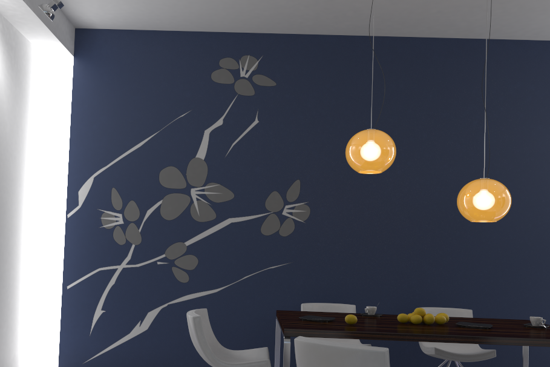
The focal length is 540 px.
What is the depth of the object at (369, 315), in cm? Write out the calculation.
Edge pixels: (360, 314), (381, 315)
Physical span ≈ 16.8 cm
Span in the image = √((381 − 360)² + (315 − 314)²) = 21 px
Distance from the camera = focal length × physical span / span in the image = 540 × 16.8 / 21 = 432.0 cm
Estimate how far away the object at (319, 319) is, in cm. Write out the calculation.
Edge pixels: (299, 317), (333, 320)
Physical span ≈ 24.1 cm
Span in the image = √((333 − 299)² + (320 − 317)²) = 34 px
Distance from the camera = focal length × physical span / span in the image = 540 × 24.1 / 34 = 382.8 cm
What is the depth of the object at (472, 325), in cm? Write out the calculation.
Edge pixels: (456, 323), (492, 327)
Physical span ≈ 25.2 cm
Span in the image = √((492 − 456)² + (327 − 323)²) = 36 px
Distance from the camera = focal length × physical span / span in the image = 540 × 25.2 / 36 = 378.0 cm
